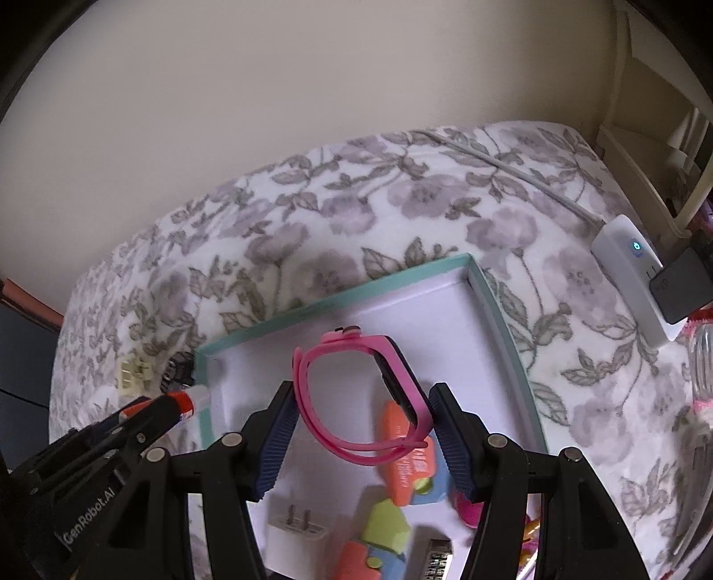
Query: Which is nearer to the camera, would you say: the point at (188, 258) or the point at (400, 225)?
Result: The point at (400, 225)
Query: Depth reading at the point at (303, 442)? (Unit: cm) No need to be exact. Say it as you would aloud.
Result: Eighteen centimetres
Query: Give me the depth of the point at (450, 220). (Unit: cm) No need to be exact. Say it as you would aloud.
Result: Twenty-one centimetres
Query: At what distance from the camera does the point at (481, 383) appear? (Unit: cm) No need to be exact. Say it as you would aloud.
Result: Sixteen centimetres
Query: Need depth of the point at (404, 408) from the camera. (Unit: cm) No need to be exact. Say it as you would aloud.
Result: Ten centimetres
